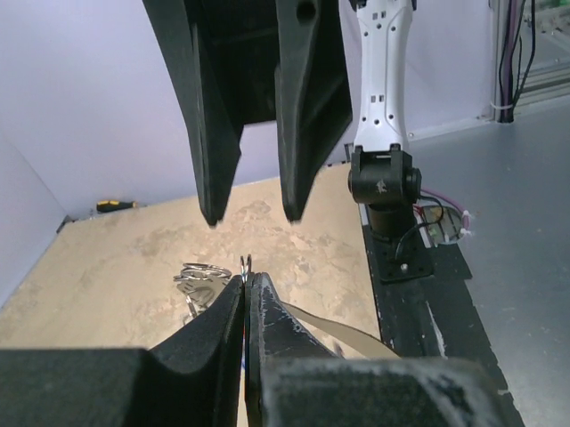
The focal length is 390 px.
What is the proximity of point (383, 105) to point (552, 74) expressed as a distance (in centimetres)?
57.3

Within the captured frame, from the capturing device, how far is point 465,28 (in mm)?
675

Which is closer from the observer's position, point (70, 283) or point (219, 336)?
point (219, 336)

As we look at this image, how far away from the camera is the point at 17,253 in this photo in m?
0.822

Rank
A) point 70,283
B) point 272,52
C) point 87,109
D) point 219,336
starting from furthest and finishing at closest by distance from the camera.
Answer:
point 87,109, point 70,283, point 272,52, point 219,336

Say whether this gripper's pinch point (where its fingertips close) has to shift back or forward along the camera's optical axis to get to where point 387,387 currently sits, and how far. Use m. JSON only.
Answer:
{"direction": "back", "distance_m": 0.115}

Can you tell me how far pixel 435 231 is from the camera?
1.861ft

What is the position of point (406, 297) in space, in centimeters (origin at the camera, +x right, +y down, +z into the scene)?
(15.6, 10.8, 49.9)

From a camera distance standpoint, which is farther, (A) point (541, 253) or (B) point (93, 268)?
(B) point (93, 268)

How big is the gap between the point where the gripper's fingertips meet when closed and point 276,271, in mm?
462

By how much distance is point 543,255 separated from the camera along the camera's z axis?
0.492 m

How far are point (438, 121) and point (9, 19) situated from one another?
2.779ft

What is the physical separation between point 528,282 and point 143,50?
0.730m

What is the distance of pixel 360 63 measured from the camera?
71.5cm

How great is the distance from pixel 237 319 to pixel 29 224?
3.158 feet

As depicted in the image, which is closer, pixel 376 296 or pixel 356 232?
pixel 376 296

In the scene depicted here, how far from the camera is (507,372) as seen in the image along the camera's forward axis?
1.298 ft

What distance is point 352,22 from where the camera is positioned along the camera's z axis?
67.5 cm

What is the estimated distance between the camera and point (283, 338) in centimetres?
8.8

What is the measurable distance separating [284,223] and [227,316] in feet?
1.946

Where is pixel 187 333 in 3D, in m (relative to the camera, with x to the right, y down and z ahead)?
(-0.023, 0.028, 0.090)

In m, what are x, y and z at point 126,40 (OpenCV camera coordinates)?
(-0.300, -0.326, 0.709)

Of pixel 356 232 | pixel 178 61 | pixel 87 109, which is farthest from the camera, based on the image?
pixel 87 109

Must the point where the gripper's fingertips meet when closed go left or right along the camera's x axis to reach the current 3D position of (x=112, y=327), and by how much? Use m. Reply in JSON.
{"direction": "left", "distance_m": 0.265}

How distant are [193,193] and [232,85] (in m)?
0.753

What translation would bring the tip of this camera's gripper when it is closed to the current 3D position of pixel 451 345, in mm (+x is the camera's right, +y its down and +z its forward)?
(198, 123, 285)

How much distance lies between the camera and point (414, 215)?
60.1cm
